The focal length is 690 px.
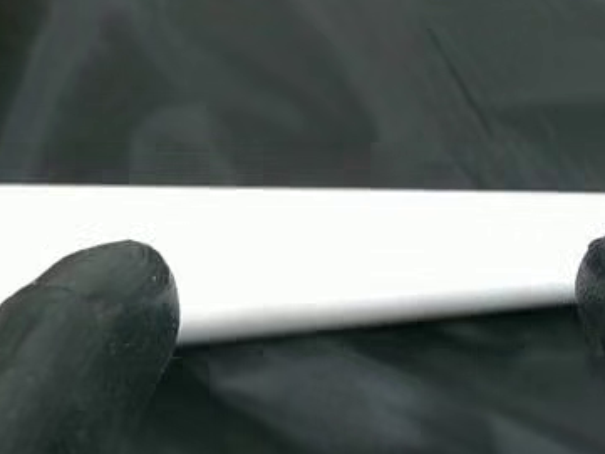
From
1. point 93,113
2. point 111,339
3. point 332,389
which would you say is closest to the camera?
point 111,339

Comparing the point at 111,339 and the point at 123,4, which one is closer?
the point at 111,339

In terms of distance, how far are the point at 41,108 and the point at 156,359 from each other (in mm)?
159

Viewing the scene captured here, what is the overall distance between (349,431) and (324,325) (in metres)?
0.023

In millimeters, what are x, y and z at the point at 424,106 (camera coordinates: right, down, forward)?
(47, -47, 261)

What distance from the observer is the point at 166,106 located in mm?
231

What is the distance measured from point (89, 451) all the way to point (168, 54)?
20.8cm

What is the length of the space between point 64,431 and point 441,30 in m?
0.289

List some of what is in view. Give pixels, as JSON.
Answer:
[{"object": "leg", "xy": [317, 247]}]

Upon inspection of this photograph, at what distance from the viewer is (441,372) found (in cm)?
15.2

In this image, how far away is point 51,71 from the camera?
0.239 metres

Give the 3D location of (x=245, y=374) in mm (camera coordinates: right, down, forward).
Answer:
(-12, 31, 144)

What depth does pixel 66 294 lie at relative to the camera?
0.249 feet

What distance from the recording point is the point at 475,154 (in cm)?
24.3

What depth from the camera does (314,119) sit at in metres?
0.240

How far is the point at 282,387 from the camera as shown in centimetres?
14.3

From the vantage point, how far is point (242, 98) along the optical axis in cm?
24.3

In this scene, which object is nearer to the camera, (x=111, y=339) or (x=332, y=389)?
(x=111, y=339)
